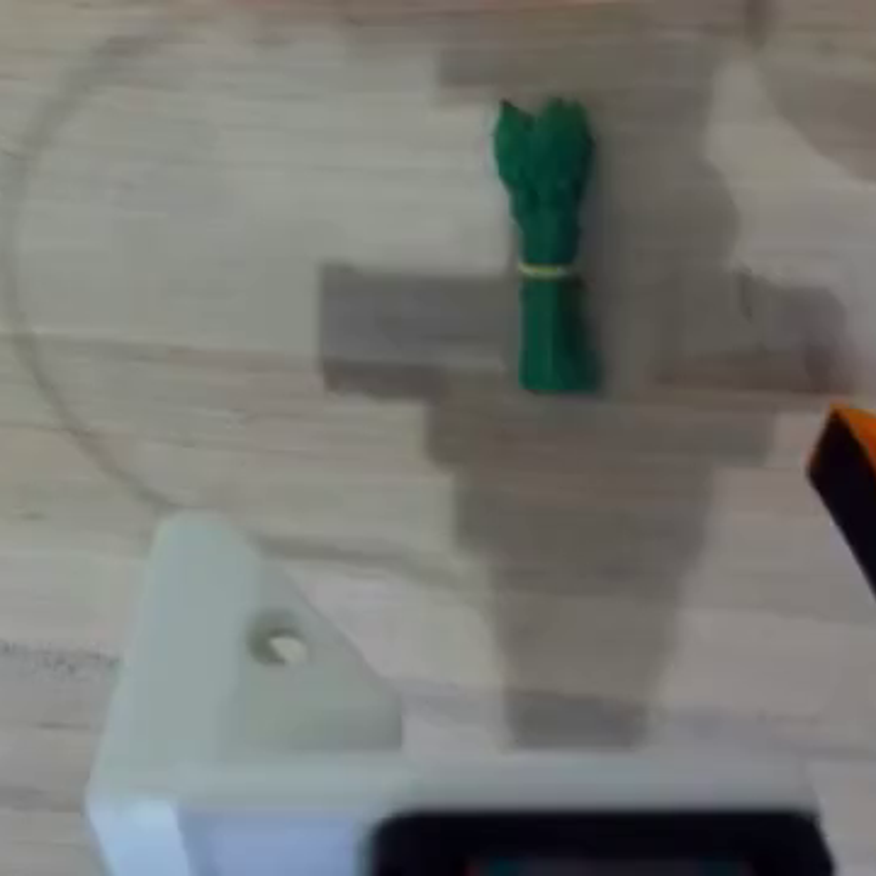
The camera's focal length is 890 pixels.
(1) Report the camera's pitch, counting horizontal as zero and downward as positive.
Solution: about 79°
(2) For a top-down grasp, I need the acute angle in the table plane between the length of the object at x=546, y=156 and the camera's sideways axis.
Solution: about 84°
